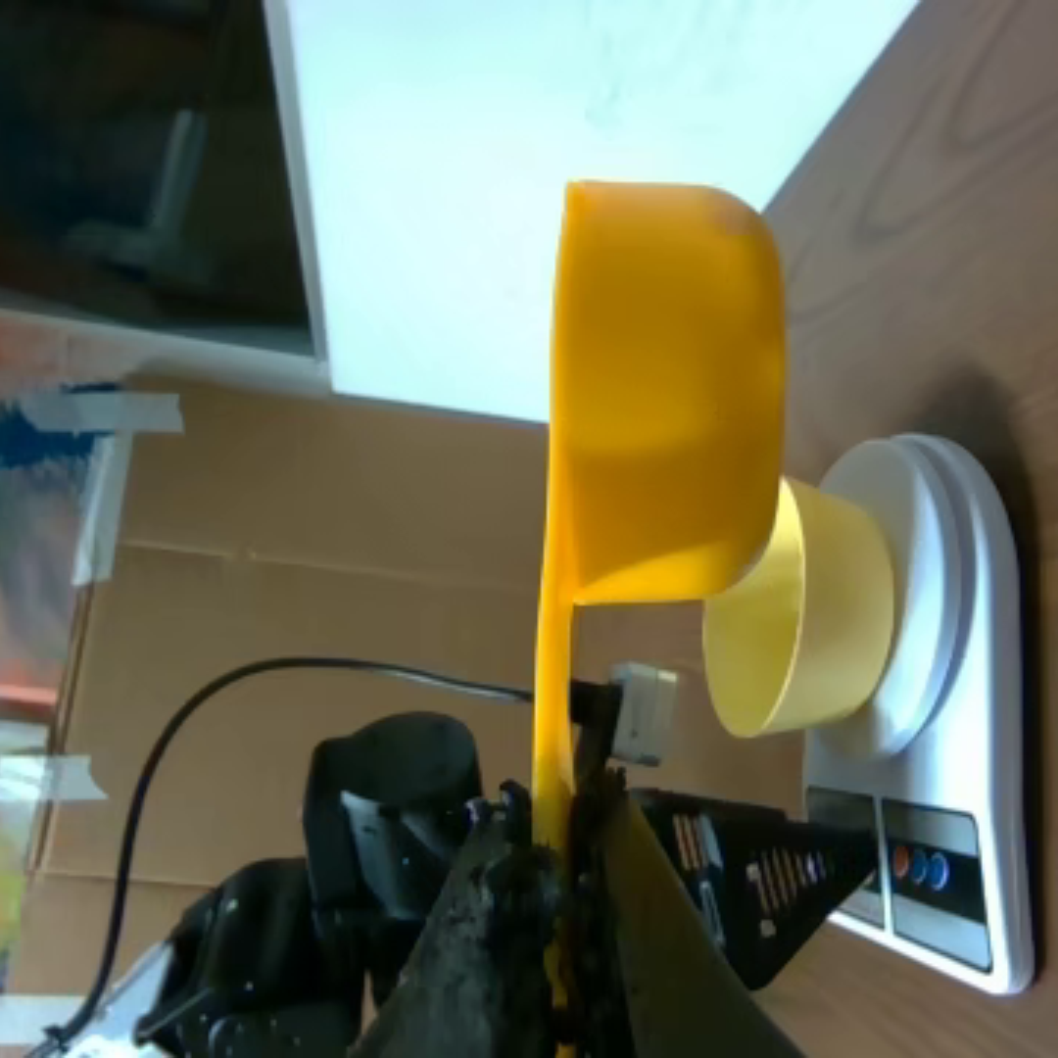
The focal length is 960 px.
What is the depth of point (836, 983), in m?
0.469
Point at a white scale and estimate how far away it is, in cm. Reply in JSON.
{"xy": [912, 765], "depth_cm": 38.7}
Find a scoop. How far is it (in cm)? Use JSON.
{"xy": [627, 357], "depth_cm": 9.4}
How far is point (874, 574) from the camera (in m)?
0.381
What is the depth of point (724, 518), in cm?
9.6
